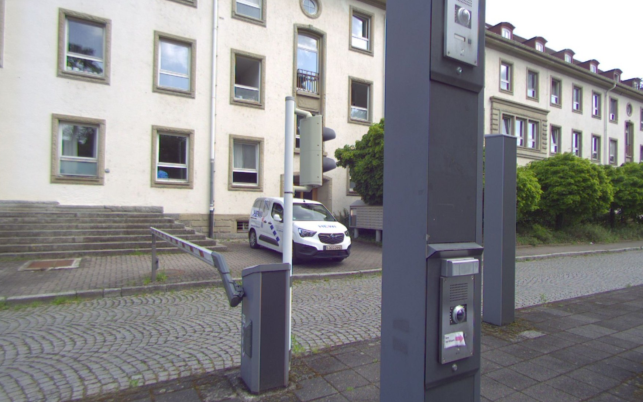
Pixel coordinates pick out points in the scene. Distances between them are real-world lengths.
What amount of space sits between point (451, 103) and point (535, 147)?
28938 mm

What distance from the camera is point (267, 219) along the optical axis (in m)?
11.4

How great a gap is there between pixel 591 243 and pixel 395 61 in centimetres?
2100

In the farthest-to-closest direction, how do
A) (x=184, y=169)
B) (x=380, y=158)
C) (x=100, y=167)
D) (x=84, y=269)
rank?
(x=184, y=169)
(x=100, y=167)
(x=84, y=269)
(x=380, y=158)

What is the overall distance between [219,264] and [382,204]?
27.8ft

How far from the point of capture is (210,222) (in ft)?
48.1

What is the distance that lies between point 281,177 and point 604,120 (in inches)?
1500

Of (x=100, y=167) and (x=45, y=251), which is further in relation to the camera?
(x=100, y=167)

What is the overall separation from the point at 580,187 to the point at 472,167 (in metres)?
20.5

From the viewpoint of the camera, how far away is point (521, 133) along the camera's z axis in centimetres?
2549

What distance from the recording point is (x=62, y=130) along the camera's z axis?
12945 millimetres

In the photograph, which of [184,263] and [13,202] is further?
[13,202]

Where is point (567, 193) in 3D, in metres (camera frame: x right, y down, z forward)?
(11.94, -0.32, 17.76)

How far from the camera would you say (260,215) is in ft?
39.0

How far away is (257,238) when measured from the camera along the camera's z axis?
11976 millimetres

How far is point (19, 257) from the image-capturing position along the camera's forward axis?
8.91 metres

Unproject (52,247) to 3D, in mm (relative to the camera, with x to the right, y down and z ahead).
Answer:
(-7114, 1177, 9559)

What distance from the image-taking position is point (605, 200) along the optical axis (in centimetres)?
2175

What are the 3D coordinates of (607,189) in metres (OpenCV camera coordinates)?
(14.80, -0.58, 18.94)

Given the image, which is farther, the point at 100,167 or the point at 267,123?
the point at 267,123

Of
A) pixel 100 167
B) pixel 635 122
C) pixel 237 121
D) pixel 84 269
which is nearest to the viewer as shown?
pixel 84 269

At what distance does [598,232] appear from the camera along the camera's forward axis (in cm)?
1936

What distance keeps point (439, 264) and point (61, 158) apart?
13365 millimetres
